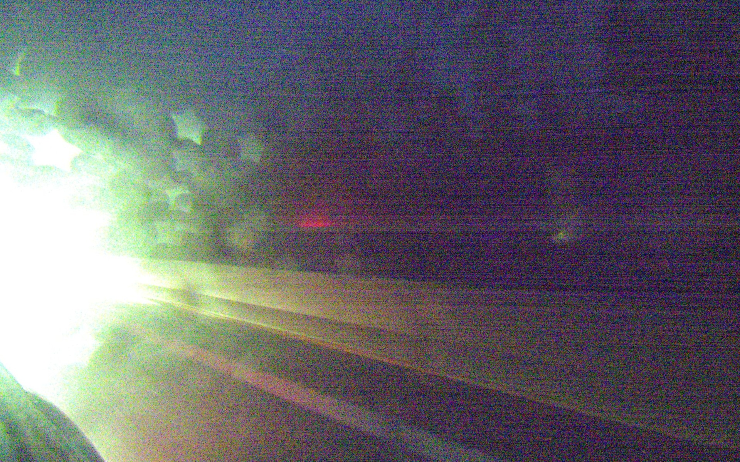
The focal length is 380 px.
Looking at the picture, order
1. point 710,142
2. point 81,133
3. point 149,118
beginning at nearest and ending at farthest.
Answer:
1. point 81,133
2. point 149,118
3. point 710,142

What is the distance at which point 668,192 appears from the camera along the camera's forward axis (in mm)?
30310

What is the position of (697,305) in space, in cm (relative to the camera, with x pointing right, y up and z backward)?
(247, -55, -285)

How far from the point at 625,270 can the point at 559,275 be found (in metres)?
0.59

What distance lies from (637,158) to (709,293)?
37.7 m

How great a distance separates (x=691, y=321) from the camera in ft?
9.43

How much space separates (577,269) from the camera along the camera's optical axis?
162 inches

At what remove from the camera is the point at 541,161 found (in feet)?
112

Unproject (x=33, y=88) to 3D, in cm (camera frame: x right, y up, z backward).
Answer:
(-88, 37, -102)

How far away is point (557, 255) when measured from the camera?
4445mm

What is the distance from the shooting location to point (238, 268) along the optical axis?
273 inches

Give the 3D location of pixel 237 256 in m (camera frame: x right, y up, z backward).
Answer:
(-2.71, -0.56, -8.20)

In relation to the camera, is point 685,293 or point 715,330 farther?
point 685,293

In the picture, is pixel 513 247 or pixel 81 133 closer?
pixel 81 133

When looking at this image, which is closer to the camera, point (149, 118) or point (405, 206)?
point (149, 118)

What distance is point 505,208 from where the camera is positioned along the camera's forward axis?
108 feet

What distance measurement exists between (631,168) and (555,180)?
33.7 ft

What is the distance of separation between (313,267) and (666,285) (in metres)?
4.42

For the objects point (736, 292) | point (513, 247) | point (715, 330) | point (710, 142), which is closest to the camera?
point (715, 330)

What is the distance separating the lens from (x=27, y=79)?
1036 mm

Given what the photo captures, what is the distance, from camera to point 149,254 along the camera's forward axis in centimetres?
1040

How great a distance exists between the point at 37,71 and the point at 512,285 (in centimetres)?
376

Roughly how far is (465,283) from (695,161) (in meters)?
31.5
